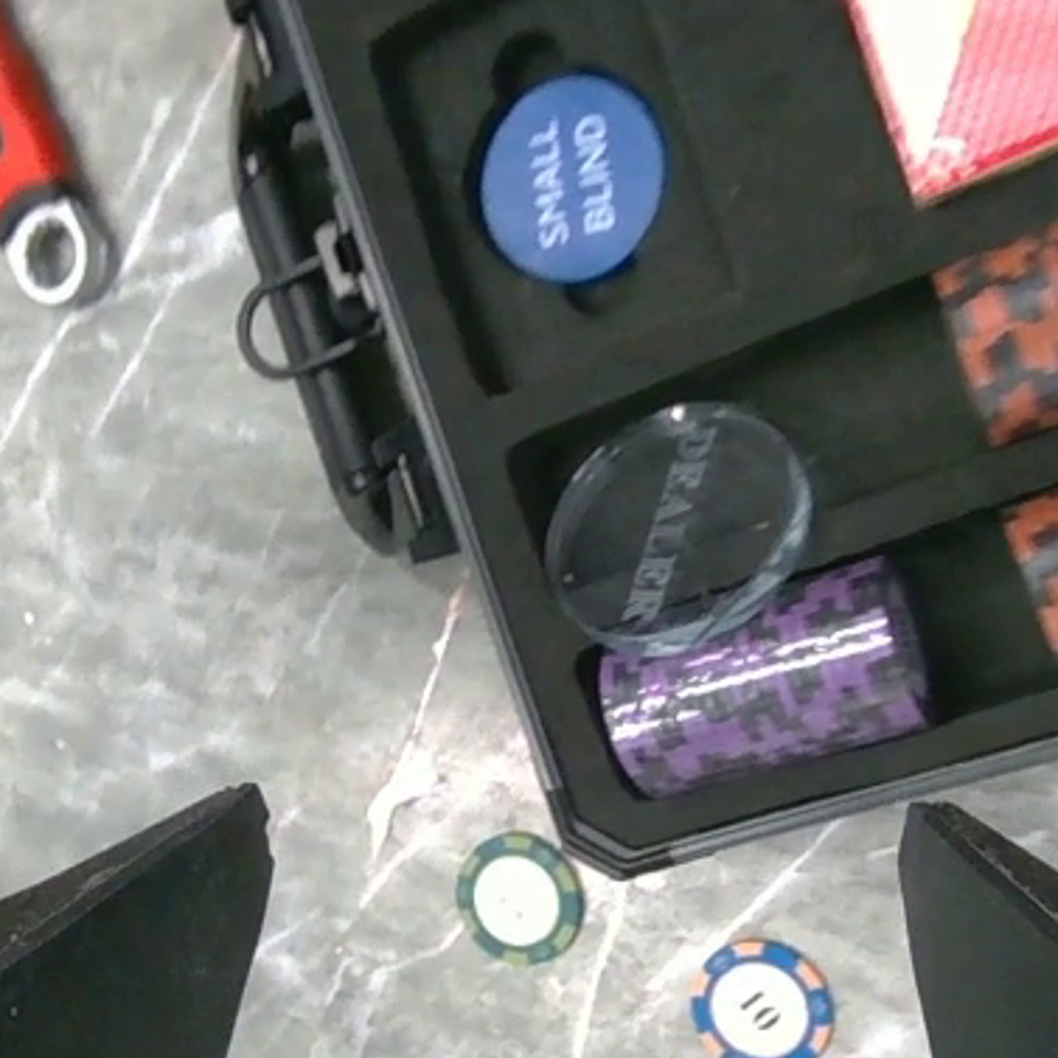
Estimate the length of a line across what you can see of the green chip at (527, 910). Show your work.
Actual size ≈ 4.0 cm
Endpoints: (487, 840), (554, 956)
Size in pixels = √((554 − 487)² + (956 − 840)²) = 134 px
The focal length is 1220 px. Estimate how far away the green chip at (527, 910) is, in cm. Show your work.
Depth = focal length × actual size / size in pixels = 1220 × 4.0 / 134 = 36.4 cm
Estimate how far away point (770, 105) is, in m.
0.26
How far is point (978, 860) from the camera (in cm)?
11.7
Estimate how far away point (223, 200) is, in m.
0.37
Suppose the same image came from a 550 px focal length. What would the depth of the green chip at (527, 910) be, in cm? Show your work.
Depth = focal length × actual size / size in pixels = 550 × 4.0 / 134 = 16.4 cm
